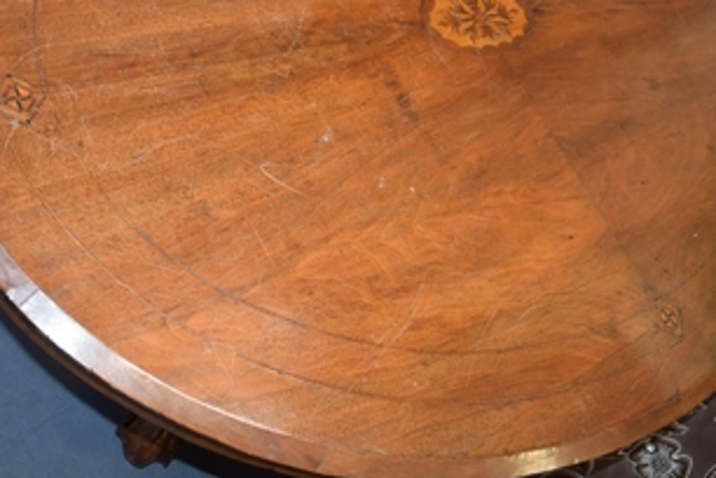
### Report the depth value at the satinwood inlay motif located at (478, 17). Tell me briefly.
It's 175 centimetres away.

